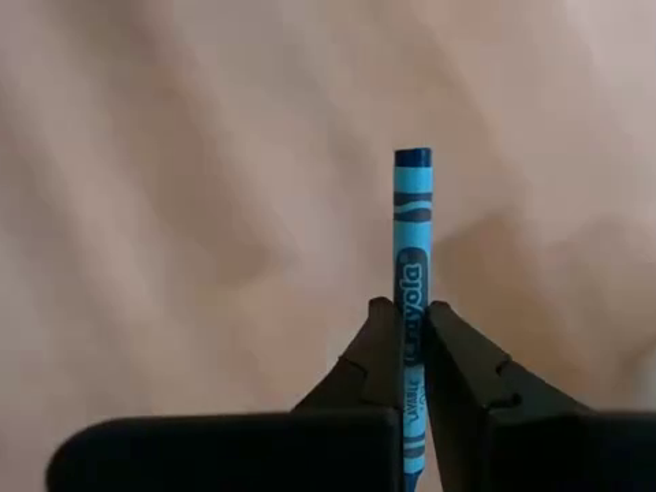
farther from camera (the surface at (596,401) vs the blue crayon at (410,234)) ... the surface at (596,401)
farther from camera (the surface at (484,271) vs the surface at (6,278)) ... the surface at (6,278)
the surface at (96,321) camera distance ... 17.8 cm
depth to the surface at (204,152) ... 17.0 cm
